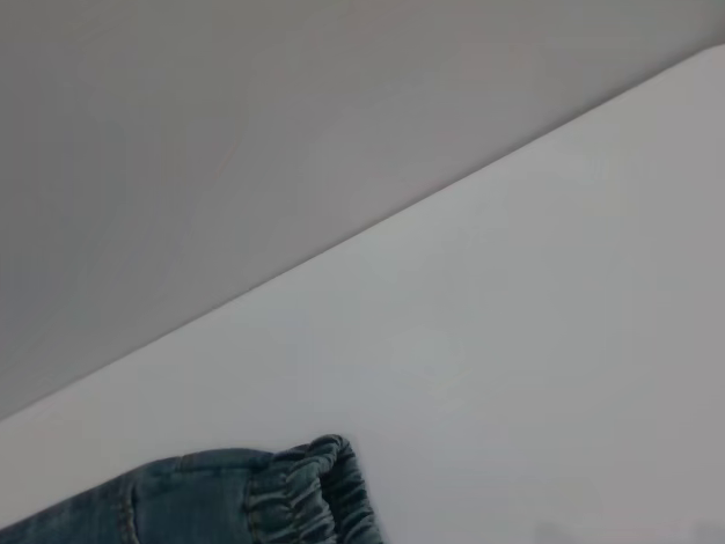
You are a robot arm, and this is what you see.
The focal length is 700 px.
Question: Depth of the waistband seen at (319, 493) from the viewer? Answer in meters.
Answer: ~0.309 m

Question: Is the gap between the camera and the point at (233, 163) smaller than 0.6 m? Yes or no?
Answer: yes

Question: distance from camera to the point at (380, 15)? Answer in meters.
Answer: ~0.327 m

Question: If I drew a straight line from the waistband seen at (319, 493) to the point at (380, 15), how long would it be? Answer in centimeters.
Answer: ~21.9 cm

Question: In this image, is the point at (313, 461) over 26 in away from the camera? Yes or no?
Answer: no

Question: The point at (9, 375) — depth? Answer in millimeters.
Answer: ~446 mm

